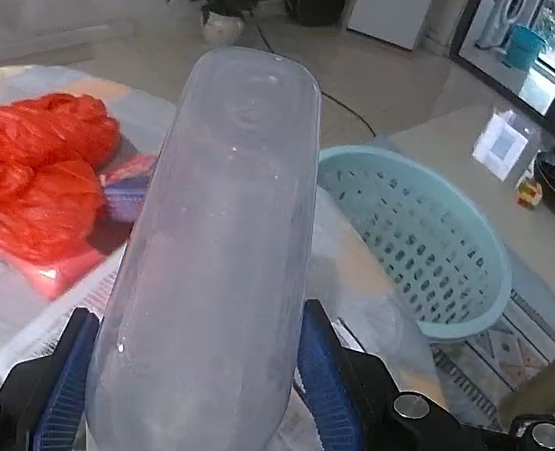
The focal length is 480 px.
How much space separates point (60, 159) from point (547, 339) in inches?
35.34

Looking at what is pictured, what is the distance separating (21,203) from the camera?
0.220 meters

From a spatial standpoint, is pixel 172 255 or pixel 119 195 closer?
pixel 172 255

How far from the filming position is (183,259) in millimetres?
100

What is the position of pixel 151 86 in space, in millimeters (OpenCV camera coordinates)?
(-466, -523, 1707)

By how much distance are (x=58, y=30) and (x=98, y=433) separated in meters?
1.985

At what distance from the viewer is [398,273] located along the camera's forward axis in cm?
64.8

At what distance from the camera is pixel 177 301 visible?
95 mm

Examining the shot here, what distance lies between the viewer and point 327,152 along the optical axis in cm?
54.9

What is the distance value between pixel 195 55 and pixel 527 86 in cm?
249.3

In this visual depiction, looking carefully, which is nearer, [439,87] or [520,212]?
[520,212]

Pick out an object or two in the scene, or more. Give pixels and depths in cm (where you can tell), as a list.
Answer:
- red plastic bag (36,173): 23.4 cm
- clear plastic bottle (208,291)

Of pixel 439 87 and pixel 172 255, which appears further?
pixel 439 87

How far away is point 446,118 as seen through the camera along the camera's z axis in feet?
4.351

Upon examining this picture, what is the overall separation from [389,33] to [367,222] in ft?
7.781

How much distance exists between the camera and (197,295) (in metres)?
0.097

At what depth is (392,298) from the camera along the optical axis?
0.303m

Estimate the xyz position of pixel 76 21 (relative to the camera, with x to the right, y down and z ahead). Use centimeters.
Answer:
(-80.2, -83.6, 171.1)
